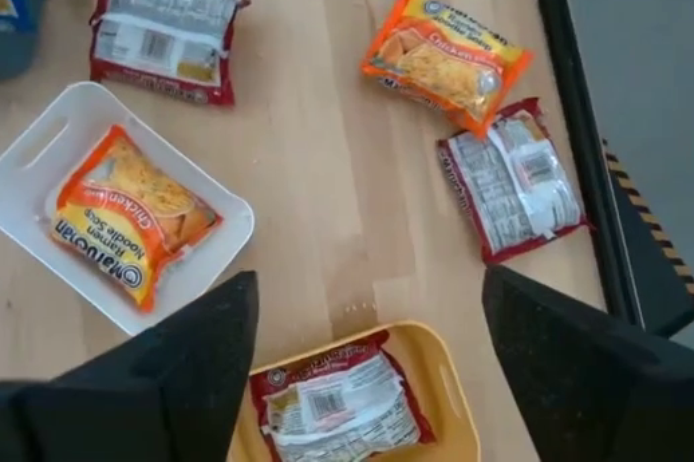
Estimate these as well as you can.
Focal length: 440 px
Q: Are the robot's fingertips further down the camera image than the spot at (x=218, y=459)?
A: No.
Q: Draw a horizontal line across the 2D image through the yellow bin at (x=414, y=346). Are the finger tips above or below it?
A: Above.
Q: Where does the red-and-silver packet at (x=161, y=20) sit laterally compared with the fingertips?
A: 6.6 in to the left.
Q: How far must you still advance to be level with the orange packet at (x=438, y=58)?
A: 13.9 in.
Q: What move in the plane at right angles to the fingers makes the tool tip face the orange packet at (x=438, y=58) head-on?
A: 3.8 in to the right; 2.1 in up.
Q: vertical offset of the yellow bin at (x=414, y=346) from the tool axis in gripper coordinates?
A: 7.9 in down.
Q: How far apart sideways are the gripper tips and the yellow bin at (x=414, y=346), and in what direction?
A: 2.8 in to the right.
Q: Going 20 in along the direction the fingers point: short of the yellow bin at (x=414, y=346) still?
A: No.
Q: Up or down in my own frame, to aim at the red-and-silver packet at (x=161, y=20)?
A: Up.
